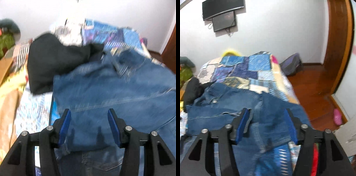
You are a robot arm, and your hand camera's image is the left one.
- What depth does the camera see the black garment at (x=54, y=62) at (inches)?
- 9.9 inches
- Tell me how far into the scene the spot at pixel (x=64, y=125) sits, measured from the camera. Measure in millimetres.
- 88 millimetres
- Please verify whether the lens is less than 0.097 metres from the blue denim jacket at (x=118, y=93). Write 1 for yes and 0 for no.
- 0
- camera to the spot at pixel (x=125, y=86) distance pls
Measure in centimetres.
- 25.8 centimetres
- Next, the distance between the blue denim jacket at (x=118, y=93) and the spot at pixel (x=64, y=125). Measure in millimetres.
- 191 millimetres
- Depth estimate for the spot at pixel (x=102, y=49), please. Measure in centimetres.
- 30.9 centimetres
